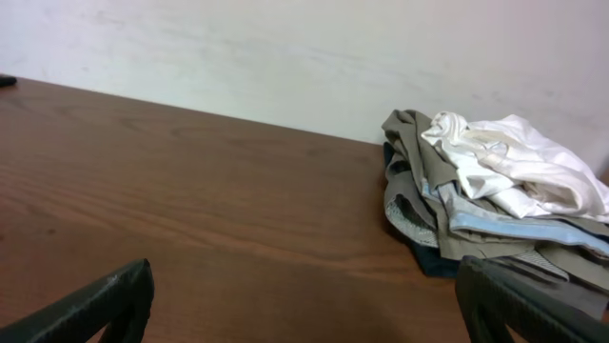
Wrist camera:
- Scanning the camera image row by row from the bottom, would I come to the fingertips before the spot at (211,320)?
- No.
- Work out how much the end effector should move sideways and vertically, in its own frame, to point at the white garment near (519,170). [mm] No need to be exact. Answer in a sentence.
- The in-plane displacement from the gripper axis to the white garment near (519,170) amounts to 230 mm right and 64 mm down.
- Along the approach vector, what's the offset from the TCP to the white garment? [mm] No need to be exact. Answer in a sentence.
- Depth-wise, along the approach, the white garment lies in front of the fingers by 227 mm.
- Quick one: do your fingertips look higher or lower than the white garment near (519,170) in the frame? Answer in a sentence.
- The fingertips are lower in the frame.
